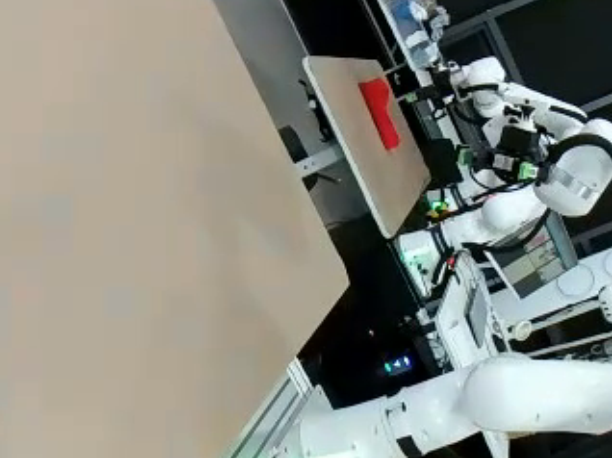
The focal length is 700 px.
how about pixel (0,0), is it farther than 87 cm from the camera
nope
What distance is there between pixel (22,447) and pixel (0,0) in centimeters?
approximately 44.3 cm
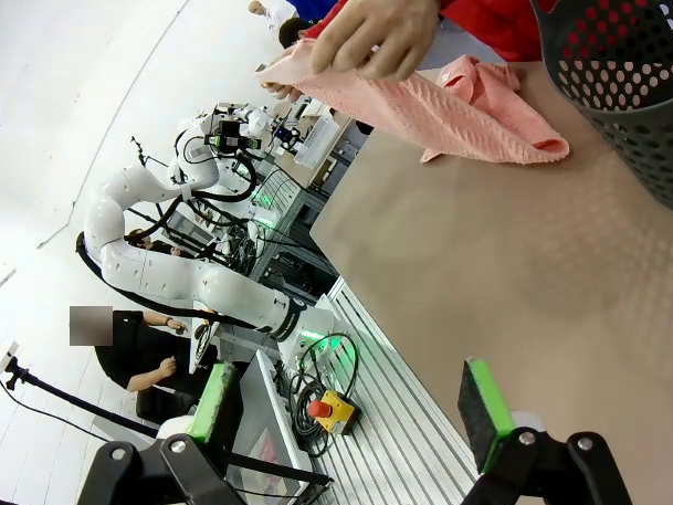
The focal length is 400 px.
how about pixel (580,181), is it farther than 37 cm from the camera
yep
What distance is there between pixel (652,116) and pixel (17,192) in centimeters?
approximately 436.2 cm
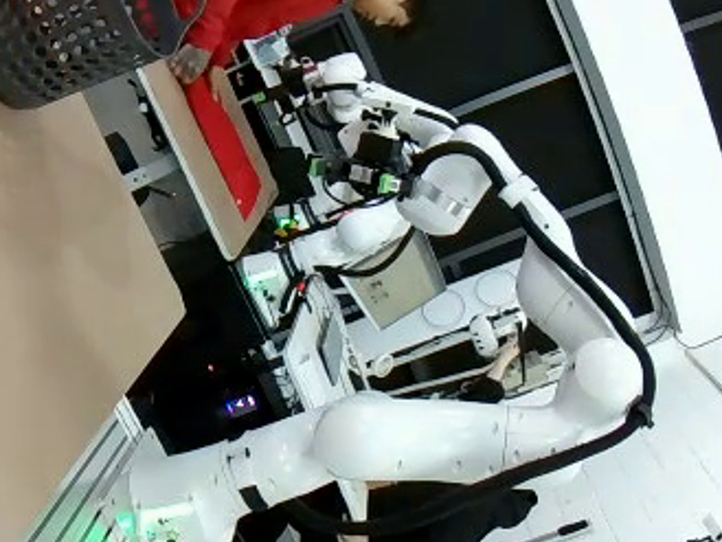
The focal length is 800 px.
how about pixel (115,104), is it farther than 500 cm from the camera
nope
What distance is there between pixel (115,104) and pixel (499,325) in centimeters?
approximately 176.3 cm
